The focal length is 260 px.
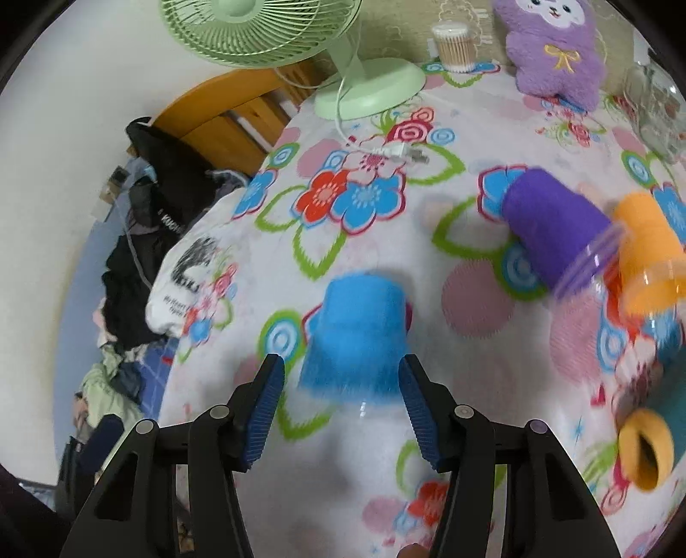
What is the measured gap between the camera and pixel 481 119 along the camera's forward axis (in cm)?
21.0

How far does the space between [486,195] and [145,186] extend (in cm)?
86.1

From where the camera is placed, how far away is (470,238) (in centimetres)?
18.1

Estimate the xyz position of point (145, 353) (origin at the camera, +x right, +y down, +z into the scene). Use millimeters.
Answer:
(-812, 247, 856)

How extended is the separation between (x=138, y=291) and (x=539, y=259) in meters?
1.030

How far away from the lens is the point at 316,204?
0.260m

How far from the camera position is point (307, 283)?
0.760 ft

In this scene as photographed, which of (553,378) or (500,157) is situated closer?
(553,378)

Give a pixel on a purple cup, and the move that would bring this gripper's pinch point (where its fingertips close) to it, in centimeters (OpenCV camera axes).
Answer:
(557, 227), offset (11.7, -7.3, -2.5)

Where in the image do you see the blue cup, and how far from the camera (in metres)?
[355, 338], 0.125 metres

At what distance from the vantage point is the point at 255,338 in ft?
0.778

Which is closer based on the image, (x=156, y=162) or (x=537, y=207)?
(x=537, y=207)

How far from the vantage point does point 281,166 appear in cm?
31.3

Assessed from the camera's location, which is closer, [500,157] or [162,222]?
[500,157]

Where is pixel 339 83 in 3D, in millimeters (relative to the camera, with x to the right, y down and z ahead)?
(-2, -314, 304)

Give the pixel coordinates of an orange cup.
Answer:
[651,253]

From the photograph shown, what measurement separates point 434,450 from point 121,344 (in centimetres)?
115.1

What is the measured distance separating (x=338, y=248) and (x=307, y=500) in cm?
21.8

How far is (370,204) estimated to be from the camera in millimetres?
230

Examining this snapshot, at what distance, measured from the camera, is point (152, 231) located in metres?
0.694

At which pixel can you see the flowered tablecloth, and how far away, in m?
[377,240], 0.215 m
